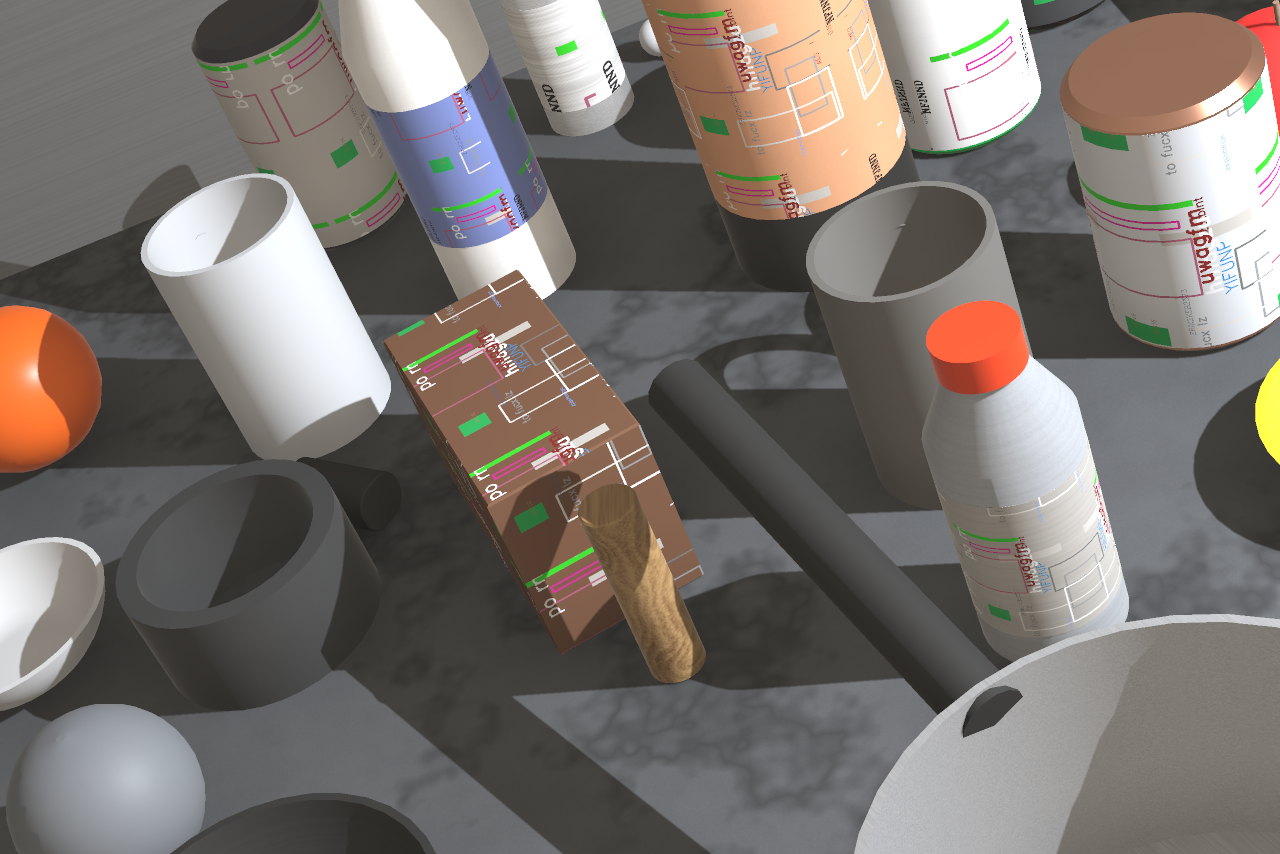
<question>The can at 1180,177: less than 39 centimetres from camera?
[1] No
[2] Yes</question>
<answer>[1] No</answer>
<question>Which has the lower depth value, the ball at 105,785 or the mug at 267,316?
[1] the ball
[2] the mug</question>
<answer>[1] the ball</answer>
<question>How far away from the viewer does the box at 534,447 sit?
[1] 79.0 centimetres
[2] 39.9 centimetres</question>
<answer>[1] 79.0 centimetres</answer>
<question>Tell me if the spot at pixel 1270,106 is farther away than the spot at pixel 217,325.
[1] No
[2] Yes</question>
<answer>[1] No</answer>
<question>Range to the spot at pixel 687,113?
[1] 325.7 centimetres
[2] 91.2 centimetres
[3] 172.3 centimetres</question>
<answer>[2] 91.2 centimetres</answer>
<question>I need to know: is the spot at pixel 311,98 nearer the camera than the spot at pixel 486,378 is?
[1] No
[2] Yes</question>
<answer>[1] No</answer>
